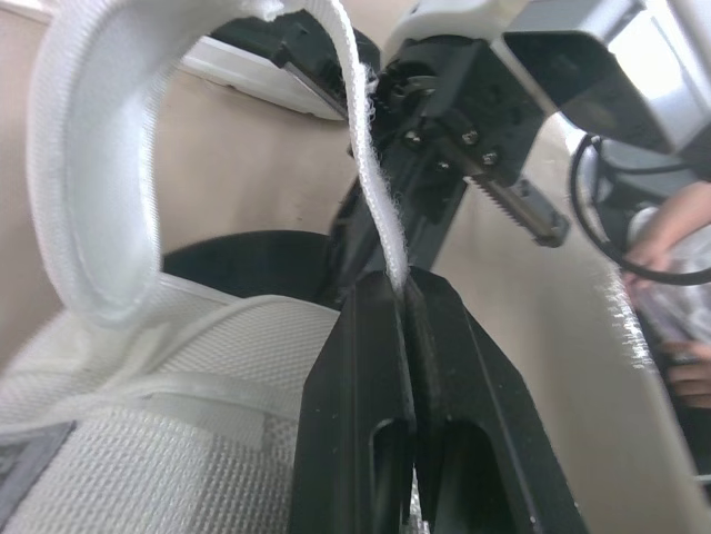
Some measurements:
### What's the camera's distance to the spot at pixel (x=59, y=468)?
6.8 cm, roughly.

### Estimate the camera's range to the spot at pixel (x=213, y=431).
Depth: 7.5 cm.

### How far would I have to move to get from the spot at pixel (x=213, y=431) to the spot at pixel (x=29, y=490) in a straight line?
That's roughly 3.1 cm.

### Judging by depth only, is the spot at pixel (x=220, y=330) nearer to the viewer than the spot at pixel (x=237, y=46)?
yes

